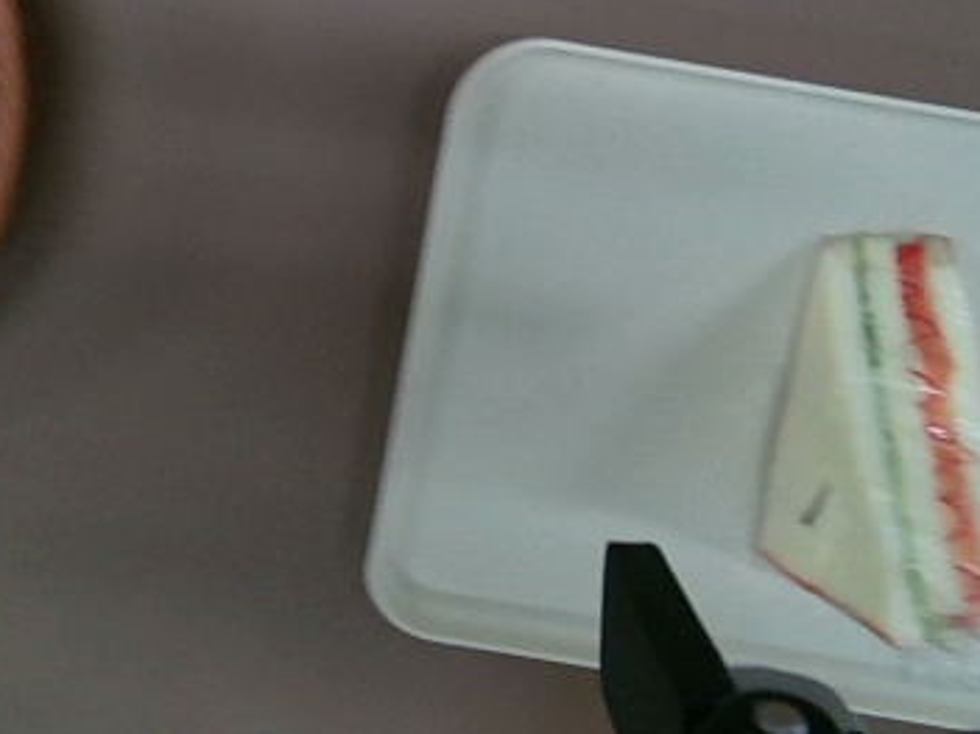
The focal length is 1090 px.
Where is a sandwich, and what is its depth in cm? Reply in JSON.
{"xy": [883, 445], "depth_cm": 36.8}
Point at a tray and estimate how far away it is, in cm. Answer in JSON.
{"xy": [643, 308], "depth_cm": 42.9}
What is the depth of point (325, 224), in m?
0.430
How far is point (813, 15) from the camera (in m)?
0.392
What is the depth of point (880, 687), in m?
0.471
